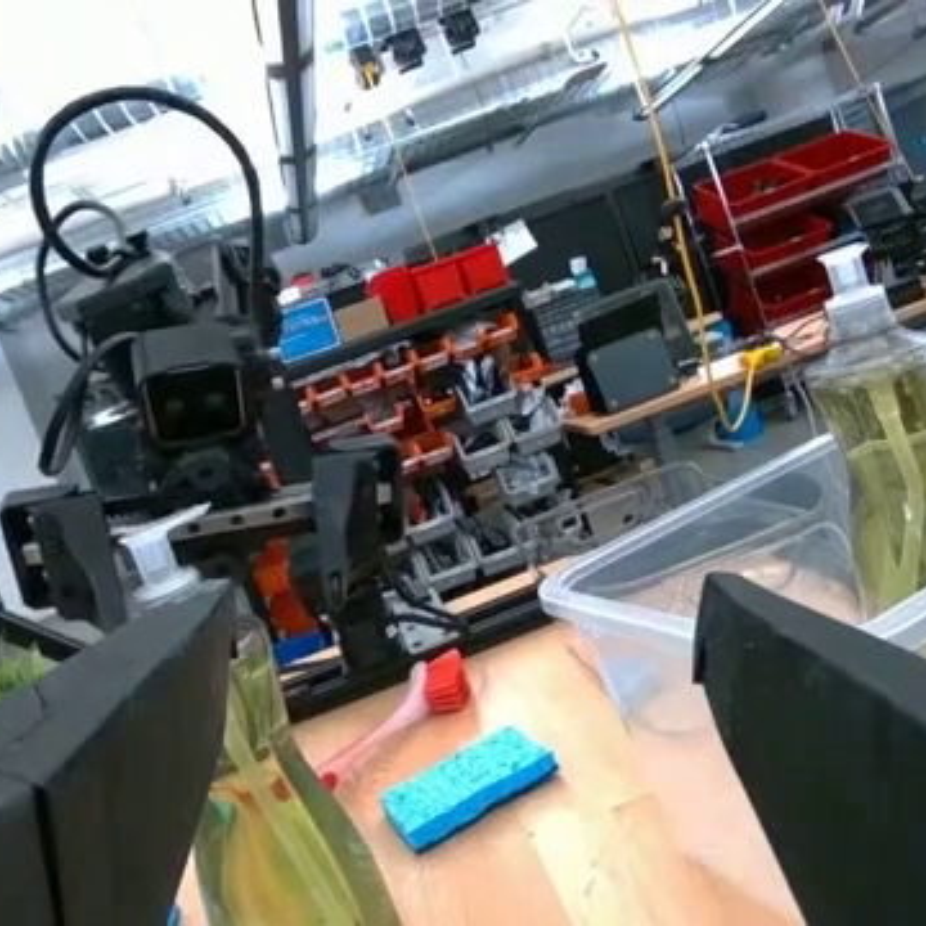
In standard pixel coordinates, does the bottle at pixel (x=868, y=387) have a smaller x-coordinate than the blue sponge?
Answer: no
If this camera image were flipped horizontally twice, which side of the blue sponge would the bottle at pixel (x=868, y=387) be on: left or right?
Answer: right
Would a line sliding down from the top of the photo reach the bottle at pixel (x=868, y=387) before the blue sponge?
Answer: yes
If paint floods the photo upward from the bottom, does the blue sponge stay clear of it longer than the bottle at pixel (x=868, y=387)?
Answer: no
